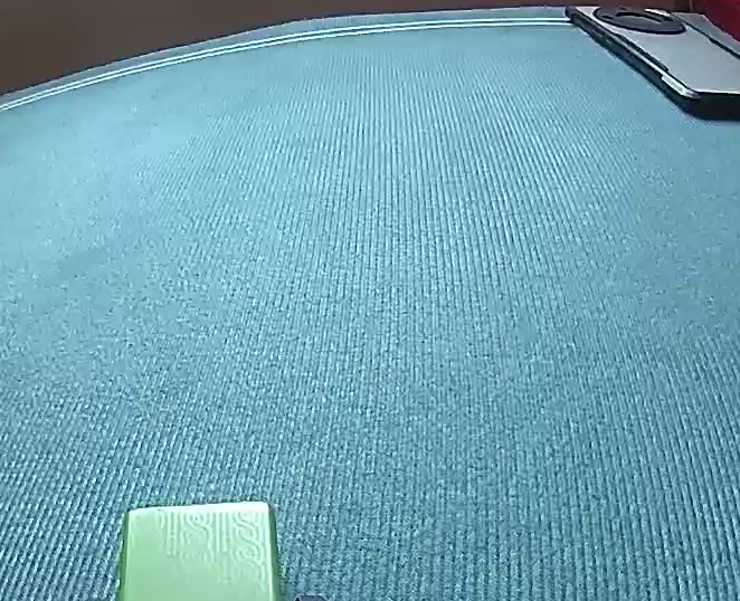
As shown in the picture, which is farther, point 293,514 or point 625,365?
point 625,365

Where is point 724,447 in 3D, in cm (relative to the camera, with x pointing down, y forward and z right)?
(3.0, 14.7, 8.7)

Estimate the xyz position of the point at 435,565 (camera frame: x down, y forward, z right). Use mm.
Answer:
(52, 131, 15)

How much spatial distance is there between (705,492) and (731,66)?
0.927 ft

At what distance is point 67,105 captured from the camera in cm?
39.5

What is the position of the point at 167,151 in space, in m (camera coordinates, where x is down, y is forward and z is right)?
(-0.071, 0.303, -0.090)

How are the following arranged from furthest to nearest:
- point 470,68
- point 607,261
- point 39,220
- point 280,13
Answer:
point 280,13 → point 470,68 → point 39,220 → point 607,261

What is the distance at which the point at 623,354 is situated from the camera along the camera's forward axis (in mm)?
174

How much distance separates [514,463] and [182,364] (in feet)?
0.309

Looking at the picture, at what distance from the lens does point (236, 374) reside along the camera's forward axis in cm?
18.0

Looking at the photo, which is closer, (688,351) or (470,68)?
(688,351)

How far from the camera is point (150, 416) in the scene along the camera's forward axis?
17.1 centimetres

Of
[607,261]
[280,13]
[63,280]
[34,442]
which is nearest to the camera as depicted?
[34,442]

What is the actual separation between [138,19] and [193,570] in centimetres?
61.1

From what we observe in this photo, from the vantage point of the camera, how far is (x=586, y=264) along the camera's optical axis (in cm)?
20.5

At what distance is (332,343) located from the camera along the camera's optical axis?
0.611ft

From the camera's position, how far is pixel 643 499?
0.455 feet

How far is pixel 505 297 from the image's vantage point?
0.640ft

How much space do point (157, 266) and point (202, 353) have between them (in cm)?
5.4

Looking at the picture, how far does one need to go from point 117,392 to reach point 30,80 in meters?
0.582

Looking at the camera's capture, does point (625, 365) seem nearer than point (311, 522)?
No

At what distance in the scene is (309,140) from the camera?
291 millimetres

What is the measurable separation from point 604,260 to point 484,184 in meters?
0.058
